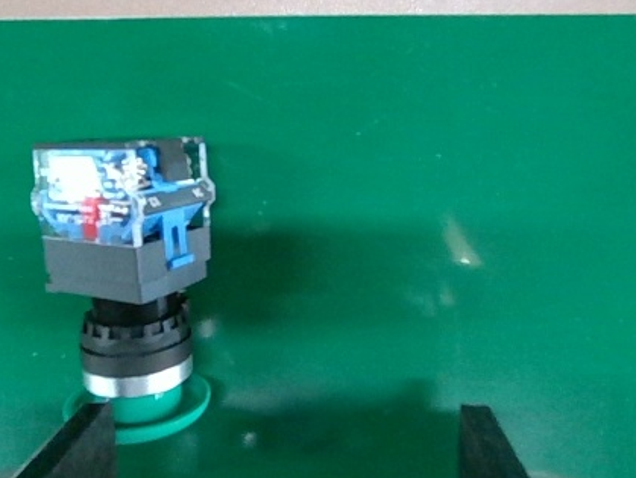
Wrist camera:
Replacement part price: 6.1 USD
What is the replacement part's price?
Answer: The replacement part's price is 6.1 USD.
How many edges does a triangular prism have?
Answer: Nine edges
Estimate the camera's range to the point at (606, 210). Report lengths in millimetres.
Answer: 165
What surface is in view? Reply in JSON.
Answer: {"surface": "smooth, shiny green surface"}
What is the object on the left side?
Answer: It looks like an electrical push-button switch standing upside down on its green mushroom-shaped head.
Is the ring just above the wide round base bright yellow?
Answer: No, that ring is silver.
